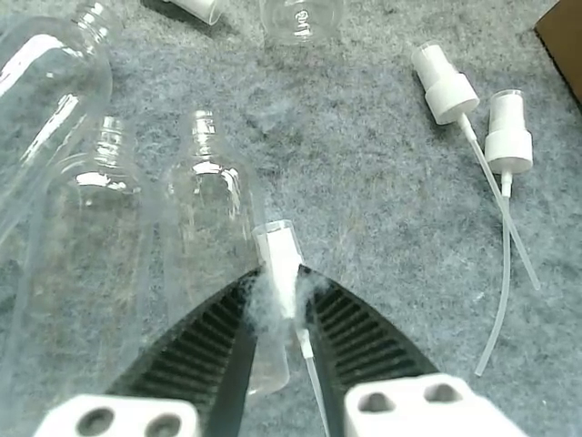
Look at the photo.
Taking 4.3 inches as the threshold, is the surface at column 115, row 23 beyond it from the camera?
yes

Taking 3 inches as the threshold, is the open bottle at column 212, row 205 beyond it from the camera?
yes

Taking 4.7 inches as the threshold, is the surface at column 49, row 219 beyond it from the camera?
yes

